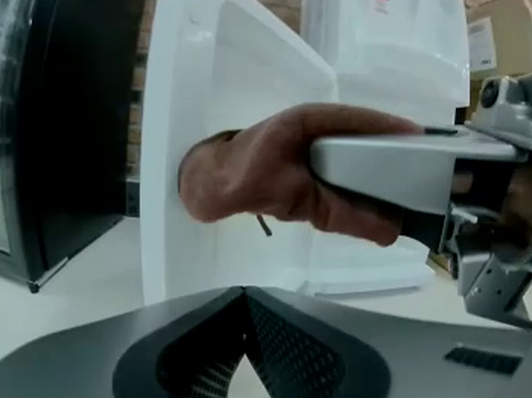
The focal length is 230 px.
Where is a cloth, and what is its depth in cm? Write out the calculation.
Pixel: (259, 184)
Edges: (290, 221), (305, 105)
Apparent span = √((305 − 290)² + (221 − 105)²) = 117 px
True span ≈ 7.0 cm
Depth = focal length × true span / apparent span = 230 × 7.0 / 117 = 13.8 cm
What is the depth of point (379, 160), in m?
0.10
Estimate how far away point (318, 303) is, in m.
0.09
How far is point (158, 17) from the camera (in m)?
0.13
